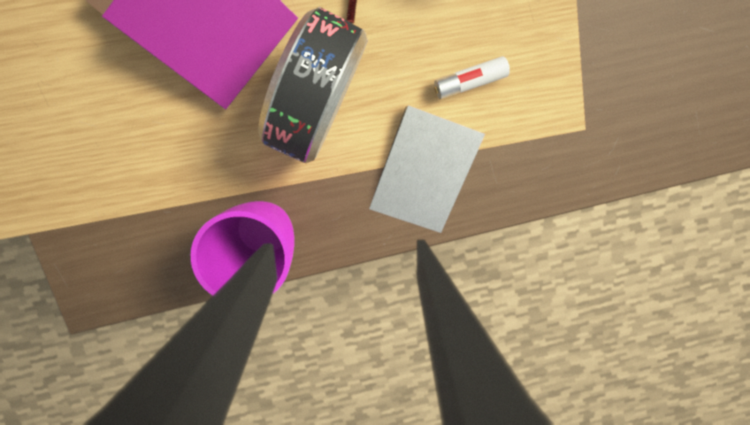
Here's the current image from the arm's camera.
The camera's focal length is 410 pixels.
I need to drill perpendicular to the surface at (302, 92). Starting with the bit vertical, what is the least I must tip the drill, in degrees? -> approximately 10°
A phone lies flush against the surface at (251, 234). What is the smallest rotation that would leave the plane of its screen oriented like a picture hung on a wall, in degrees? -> approximately 90°
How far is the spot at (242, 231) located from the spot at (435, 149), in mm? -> approximately 149 millimetres
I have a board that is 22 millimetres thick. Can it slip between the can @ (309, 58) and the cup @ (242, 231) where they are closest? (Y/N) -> Y
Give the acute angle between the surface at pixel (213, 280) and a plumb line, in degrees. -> approximately 1°
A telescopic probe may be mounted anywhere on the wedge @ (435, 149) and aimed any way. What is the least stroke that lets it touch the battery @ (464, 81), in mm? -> approximately 12 millimetres
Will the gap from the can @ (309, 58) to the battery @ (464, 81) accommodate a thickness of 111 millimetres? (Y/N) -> N
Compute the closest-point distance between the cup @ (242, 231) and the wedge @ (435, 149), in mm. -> approximately 58 millimetres
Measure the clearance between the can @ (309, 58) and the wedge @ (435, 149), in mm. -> approximately 42 millimetres
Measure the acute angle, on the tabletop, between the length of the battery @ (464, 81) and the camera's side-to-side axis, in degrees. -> approximately 18°
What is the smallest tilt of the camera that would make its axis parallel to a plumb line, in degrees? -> approximately 12°
